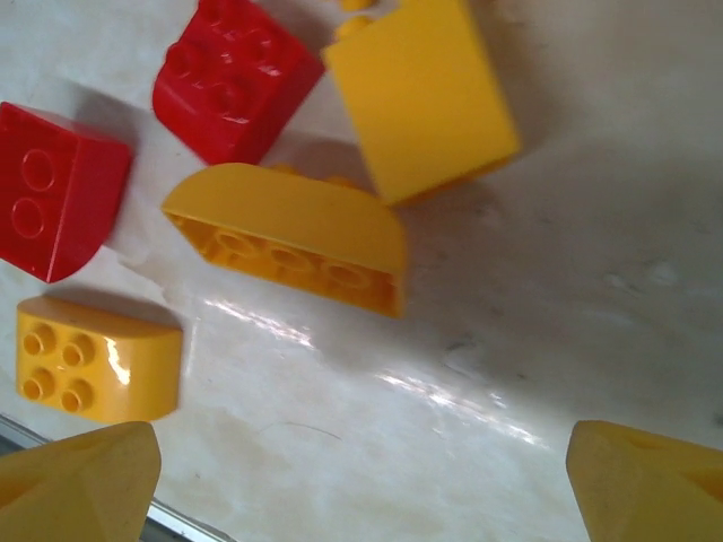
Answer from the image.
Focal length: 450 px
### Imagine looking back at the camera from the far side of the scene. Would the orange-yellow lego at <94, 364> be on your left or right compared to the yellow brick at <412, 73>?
right

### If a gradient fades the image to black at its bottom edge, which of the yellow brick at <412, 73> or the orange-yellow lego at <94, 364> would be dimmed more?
the orange-yellow lego

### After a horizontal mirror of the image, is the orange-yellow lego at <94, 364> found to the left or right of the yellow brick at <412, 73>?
right

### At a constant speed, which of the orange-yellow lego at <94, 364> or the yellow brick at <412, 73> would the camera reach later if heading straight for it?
the orange-yellow lego

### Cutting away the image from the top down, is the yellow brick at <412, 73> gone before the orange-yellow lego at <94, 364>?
yes

